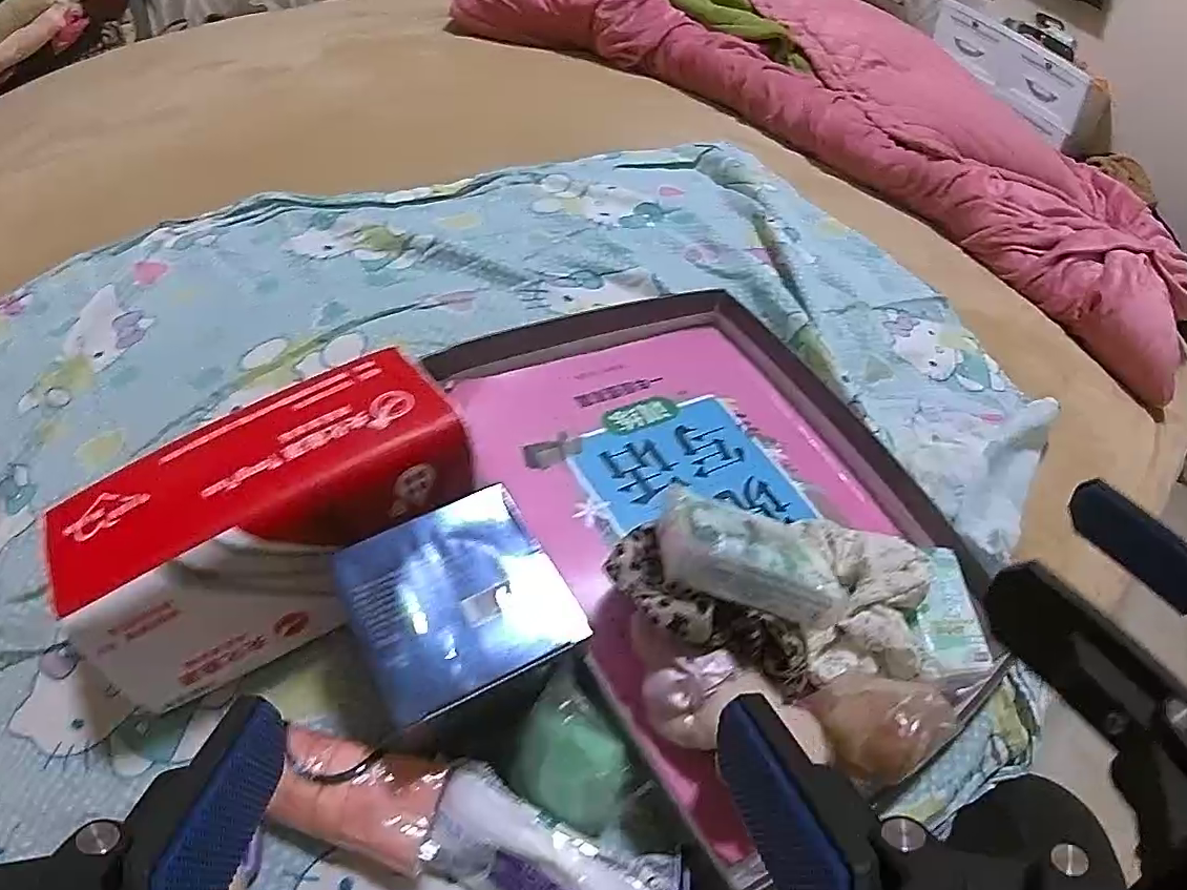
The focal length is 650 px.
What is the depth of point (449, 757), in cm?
23.6
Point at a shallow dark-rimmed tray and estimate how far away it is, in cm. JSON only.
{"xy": [733, 310], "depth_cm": 39.8}
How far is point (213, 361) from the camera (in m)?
0.385
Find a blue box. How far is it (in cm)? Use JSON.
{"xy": [455, 604], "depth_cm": 22.3}
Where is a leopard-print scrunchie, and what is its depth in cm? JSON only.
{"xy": [723, 625], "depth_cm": 24.4}
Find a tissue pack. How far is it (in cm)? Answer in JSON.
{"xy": [754, 557], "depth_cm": 22.9}
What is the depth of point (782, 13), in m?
0.760
